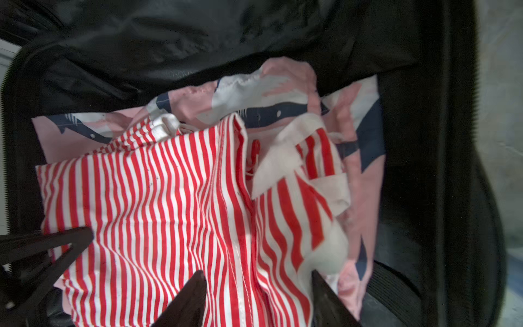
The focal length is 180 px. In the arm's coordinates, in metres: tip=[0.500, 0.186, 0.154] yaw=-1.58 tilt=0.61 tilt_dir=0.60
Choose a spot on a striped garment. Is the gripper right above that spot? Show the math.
Striped garment: at (173, 209)
Going straight down, the gripper lands at: (256, 272)
Gap right in the picture ≈ -0.095 m
Gap up in the picture ≈ 0.023 m
Picture right, in the arm's axes = (cos(yaw), sin(yaw)) = (cos(-1.58), sin(-1.58)) = (-0.009, -1.000)
Picture up, in the arm's axes = (-sin(yaw), cos(yaw)) = (1.000, -0.009)
Move = gap right * picture right + gap up * picture up = -0.095 * (-0.009, -1.000) + 0.023 * (1.000, -0.009) = (0.024, 0.095) m
Target = tip + move = (0.500, 0.186) + (0.024, 0.095) = (0.524, 0.281) m
Length of the move = sqrt(0.024^2 + 0.095^2) = 0.098 m
Lined up (within 0.02 m)? 0.098 >= 0.02, so no
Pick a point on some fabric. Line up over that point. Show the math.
Fabric: at (269, 96)
Going straight down, the gripper lands at: (256, 272)
Gap right in the picture ≈ 0.000 m
Gap up in the picture ≈ 0.105 m
Picture right, in the arm's axes = (cos(yaw), sin(yaw)) = (cos(-1.58), sin(-1.58)) = (-0.009, -1.000)
Picture up, in the arm's axes = (-sin(yaw), cos(yaw)) = (1.000, -0.009)
Move = gap right * picture right + gap up * picture up = 0.000 * (-0.009, -1.000) + 0.105 * (1.000, -0.009) = (0.105, -0.001) m
Target = tip + move = (0.500, 0.186) + (0.105, -0.001) = (0.605, 0.185) m
Length of the move = sqrt(0.105^2 + (-0.001)^2) = 0.105 m
Lined up before moving (within 0.02 m)? 0.105 >= 0.02, so no
